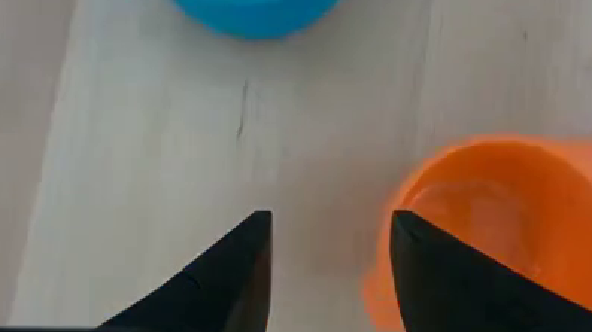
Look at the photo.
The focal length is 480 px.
1. Tell me how far into the scene the orange cup located at 519,244 sits, measured from the camera.
(1) 0.121 m
(2) 0.342 m
(3) 0.242 m
(4) 0.171 m
(4)
2. Tell me how far into the scene the spot at pixel 352,255 sits, measured from the camera.
(1) 0.181 m
(2) 0.052 m
(3) 0.119 m
(4) 0.079 m
(1)
3. Tell me how far into the scene the spot at pixel 342,94 sits, measured from the camera.
(1) 0.325 m
(2) 0.105 m
(3) 0.185 m
(3)
4. Tell me how far into the scene the spot at pixel 88,222 sits, measured from the camera.
(1) 0.181 m
(2) 0.322 m
(3) 0.573 m
(4) 0.102 m
(1)
5. Tell me how far into the scene the spot at pixel 349,308 sits, measured from the camera.
(1) 0.179 m
(2) 0.251 m
(1)
6. Tell me how far into the scene the spot at pixel 588,88 sits, measured from the camera.
(1) 1.085 m
(2) 0.185 m
(3) 0.601 m
(4) 0.333 m
(2)
7. Let me know the depth of the spot at pixel 389,87.
(1) 0.124 m
(2) 0.185 m
(3) 0.409 m
(4) 0.275 m
(2)
